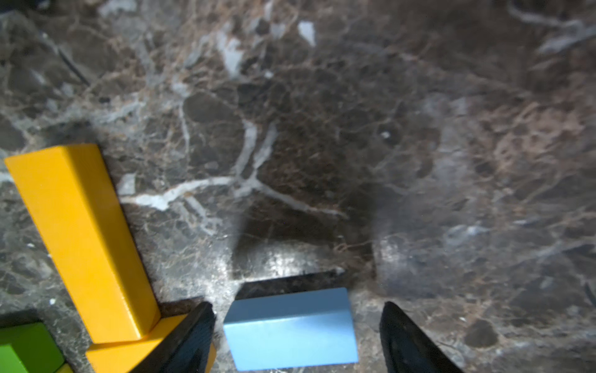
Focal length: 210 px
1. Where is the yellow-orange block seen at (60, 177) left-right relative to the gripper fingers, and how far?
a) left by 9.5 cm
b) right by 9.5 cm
a) left by 9.5 cm
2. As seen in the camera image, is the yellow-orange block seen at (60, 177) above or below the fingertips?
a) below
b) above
b) above
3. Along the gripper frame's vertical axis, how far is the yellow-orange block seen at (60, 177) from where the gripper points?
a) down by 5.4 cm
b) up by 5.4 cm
b) up by 5.4 cm
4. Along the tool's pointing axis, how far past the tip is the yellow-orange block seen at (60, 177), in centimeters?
1.4 cm.
